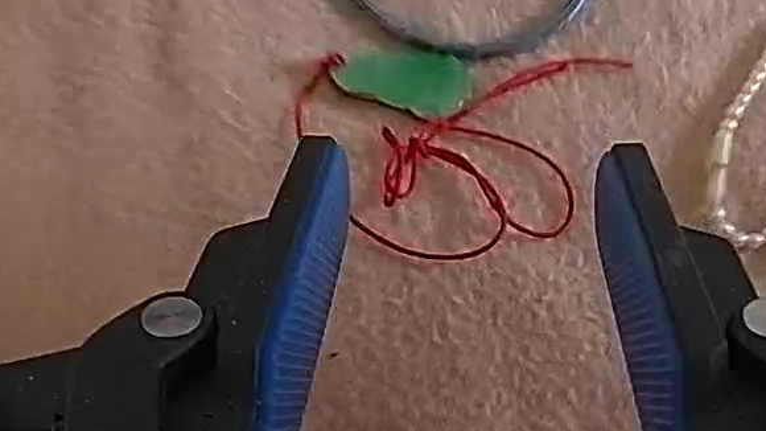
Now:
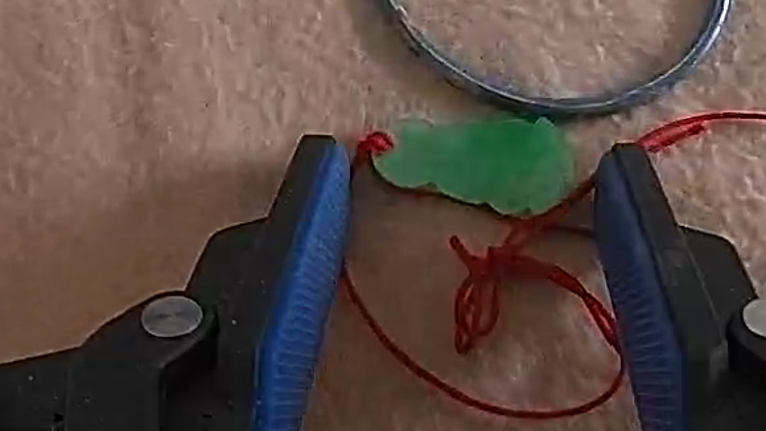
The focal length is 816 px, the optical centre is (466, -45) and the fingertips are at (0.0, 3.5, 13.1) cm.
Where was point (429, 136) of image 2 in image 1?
[370, 61]
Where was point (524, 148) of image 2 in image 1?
[437, 74]
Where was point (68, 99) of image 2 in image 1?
[110, 37]
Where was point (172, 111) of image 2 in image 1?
[188, 43]
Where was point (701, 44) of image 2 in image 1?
[569, 10]
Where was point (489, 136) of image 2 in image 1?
[412, 64]
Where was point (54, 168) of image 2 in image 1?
[101, 83]
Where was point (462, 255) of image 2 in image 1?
[390, 141]
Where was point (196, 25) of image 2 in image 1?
out of view
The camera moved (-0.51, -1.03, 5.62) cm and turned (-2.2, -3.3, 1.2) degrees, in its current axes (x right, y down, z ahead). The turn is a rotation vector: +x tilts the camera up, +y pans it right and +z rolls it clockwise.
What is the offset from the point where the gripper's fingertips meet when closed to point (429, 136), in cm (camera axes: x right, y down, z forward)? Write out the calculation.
Match in image 1: (370, 61)
Lens distortion: small
Corrected for the turn = (370, 61) rotated by (2.2, 3.3, -1.2) degrees = (420, 30)
Shift in y = 30 - 136 = -106 px
Pixels from centre = 30 - (-45) = 75 px
Depth = (focal length × move down - pixels from centre × move ahead) / shift = (816 × (-1.03) - 75 × 5.62) / (-106) = (-840.48 - 421.5) / (-106) = -1261.98 / (-106) = 11.9 cm
Right of the camera = (x - centre x) × depth / focal length = (429 - 466) × 11.9 / 816 = -0.5 cm
Down from the camera = (y - centre y) × depth / focal length = (136 - (-45)) × 11.9 / 816 = 2.6 cm
Offset = (right, down, depth) - fingertips = (-0.5, 2.6, 11.9) - (0.0, 3.5, 13.1) = (-0.5, -0.9, -1.2) cm
Between the fingers? maybe
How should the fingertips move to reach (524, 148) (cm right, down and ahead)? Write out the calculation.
Match in image 1: (437, 74)
Lens distortion: small
Corrected for the turn = (437, 74) rotated by (2.2, 3.3, -1.2) degrees = (486, 42)
Shift in y = 42 - 148 = -106 px
Pixels from centre = 42 - (-45) = 87 px
Depth = (focal length × move down - pixels from centre × move ahead) / shift = (816 × (-1.03) - 87 × 5.62) / (-106) = (-840.48 - 488.94) / (-106) = -1329.42 / (-106) = 12.5 cm
Right of the camera = (x - centre x) × depth / focal length = (524 - 466) × 12.5 / 816 = 0.9 cm
Down from the camera = (y - centre y) × depth / focal length = (148 - (-45)) × 12.5 / 816 = 3.0 cm
Offset = (right, down, depth) - fingertips = (0.9, 3.0, 12.5) - (0.0, 3.5, 13.1) = (0.9, -0.5, -0.6) cm
Between the fingers? yes
